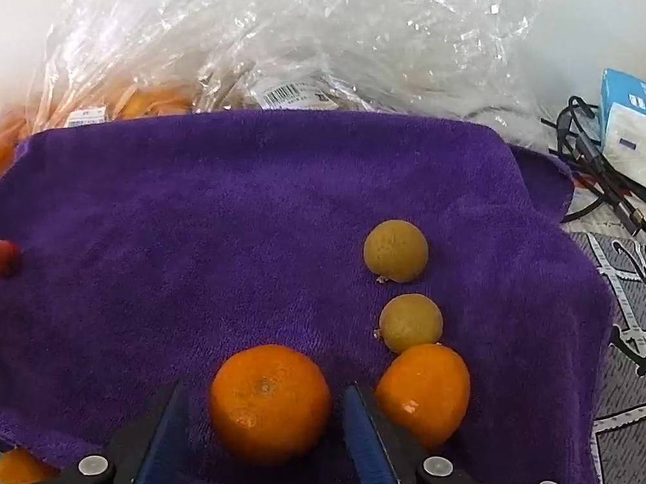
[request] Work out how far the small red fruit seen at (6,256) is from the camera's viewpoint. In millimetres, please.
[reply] 204 mm.
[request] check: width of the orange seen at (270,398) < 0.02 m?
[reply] No.
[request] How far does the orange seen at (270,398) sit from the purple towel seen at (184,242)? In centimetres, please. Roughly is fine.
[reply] 11 cm.
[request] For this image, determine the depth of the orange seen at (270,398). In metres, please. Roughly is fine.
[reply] 0.11 m.
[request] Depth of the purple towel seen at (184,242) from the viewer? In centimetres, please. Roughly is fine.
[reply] 20 cm.
